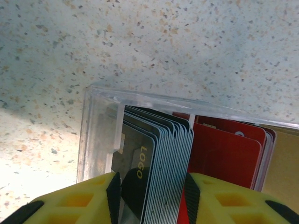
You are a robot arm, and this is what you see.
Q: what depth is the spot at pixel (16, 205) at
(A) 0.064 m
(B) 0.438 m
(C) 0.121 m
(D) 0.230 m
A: (C)
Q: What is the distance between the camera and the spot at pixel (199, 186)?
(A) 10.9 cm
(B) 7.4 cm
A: (B)
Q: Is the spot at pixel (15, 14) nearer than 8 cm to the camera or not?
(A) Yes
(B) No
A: (B)
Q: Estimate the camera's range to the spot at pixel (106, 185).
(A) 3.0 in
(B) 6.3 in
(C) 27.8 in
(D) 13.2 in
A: (A)
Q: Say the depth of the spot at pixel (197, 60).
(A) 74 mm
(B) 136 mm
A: (B)
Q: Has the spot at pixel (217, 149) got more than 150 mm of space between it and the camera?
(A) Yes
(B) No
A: (B)
